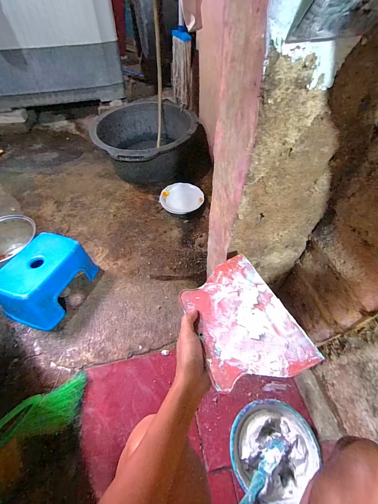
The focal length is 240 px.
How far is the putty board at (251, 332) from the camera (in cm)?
38.2
